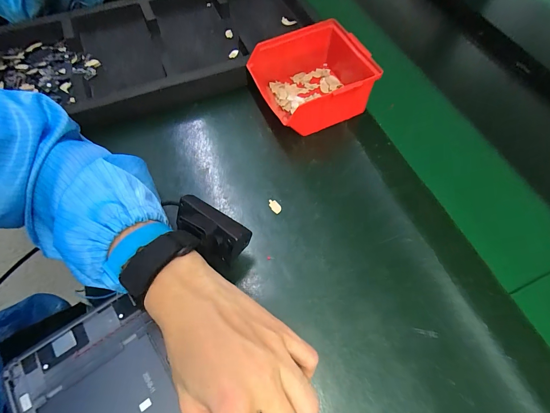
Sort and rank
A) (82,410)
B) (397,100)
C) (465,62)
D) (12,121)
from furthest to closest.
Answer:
1. (465,62)
2. (397,100)
3. (12,121)
4. (82,410)

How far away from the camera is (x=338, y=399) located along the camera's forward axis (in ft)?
0.83

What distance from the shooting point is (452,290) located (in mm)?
295

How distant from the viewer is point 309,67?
432 millimetres

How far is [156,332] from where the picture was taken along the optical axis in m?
0.25

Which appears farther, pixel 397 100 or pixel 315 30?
pixel 397 100

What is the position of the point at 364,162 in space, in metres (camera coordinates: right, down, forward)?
(0.114, -0.056, 0.366)

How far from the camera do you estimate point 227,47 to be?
0.46 metres

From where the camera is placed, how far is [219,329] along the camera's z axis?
202 millimetres

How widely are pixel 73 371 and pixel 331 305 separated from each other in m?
0.23

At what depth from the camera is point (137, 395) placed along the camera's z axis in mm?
232

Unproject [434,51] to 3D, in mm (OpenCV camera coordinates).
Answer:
(433, -422, 784)

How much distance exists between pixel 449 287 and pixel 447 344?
0.05 m

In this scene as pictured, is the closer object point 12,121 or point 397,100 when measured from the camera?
point 12,121

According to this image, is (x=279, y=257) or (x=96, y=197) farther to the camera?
(x=279, y=257)

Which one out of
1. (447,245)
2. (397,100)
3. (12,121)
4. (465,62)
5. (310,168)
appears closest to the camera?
(12,121)

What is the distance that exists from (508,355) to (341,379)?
159mm

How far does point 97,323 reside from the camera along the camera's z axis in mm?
253

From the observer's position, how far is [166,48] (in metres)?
0.47

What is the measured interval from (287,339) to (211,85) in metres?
0.34

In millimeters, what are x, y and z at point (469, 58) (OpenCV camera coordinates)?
(498, -378, 739)

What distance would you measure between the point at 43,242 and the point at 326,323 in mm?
286

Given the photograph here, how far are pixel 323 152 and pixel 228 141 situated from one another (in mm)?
127
